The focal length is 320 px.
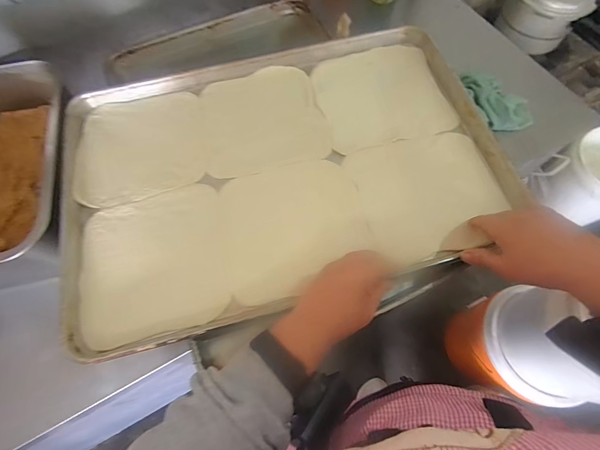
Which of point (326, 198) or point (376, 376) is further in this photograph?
point (376, 376)

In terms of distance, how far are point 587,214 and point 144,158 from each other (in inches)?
55.71

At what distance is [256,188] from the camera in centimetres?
45.1

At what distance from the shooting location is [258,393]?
0.261 meters

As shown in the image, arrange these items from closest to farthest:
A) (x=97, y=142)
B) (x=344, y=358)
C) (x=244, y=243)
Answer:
(x=244, y=243) < (x=97, y=142) < (x=344, y=358)

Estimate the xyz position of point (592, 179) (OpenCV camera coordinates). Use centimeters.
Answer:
(101.6, -15.8, 109.2)

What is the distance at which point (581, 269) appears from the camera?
28.5 cm

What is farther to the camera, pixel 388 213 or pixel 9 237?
pixel 9 237

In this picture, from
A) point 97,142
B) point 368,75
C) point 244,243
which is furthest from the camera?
point 368,75

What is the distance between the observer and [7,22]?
69.8 centimetres

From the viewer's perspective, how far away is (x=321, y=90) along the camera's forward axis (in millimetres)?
514

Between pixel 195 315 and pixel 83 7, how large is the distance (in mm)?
811

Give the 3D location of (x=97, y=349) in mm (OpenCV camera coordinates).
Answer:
(-235, 145, 369)

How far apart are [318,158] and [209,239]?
0.194 meters

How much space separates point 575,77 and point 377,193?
4.693 ft

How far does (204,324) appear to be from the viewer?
0.384m

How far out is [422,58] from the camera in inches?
20.43

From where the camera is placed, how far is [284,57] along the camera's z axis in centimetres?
52.1

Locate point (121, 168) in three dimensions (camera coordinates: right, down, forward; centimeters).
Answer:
(-26.2, -8.3, 46.3)

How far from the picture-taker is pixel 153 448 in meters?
0.240

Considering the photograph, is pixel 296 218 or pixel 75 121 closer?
pixel 296 218

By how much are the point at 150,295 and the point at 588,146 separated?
64.96 inches

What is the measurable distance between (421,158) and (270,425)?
0.391 m
